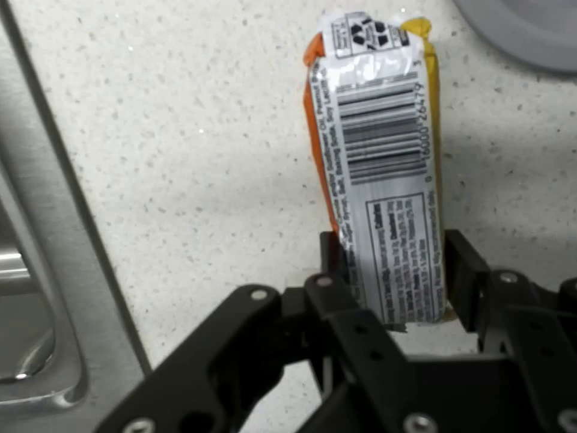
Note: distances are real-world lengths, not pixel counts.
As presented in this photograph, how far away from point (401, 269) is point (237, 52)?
10.8 centimetres

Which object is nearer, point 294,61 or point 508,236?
point 294,61

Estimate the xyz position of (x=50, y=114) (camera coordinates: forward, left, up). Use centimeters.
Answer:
(20.2, 10.7, 4.6)

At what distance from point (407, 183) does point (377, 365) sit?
7.7cm

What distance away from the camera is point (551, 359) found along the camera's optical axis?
8.1 centimetres

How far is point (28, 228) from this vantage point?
9.05 inches

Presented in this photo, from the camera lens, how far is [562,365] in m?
0.08

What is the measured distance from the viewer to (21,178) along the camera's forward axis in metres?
0.22

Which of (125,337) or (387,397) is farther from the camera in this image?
(125,337)

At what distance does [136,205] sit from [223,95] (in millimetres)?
72

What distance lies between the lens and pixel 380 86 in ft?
0.44

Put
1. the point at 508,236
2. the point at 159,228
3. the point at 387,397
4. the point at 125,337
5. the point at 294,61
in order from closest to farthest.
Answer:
1. the point at 387,397
2. the point at 294,61
3. the point at 508,236
4. the point at 159,228
5. the point at 125,337

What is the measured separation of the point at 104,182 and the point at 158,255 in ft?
0.14

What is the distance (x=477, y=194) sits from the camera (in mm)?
193

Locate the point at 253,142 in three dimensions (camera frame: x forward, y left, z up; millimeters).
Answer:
(196, 16, 33)

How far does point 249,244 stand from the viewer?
21.9cm

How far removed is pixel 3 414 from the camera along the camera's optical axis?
11.62 inches

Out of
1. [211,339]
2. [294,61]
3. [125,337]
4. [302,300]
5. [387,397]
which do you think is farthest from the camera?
[125,337]

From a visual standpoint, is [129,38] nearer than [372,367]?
No

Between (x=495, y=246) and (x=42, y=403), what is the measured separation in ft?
0.94

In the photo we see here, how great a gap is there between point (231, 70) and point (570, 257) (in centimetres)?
17.7

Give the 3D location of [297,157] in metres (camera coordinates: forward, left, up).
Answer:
(0.196, -0.004, 0.027)

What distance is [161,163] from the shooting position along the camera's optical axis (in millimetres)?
206
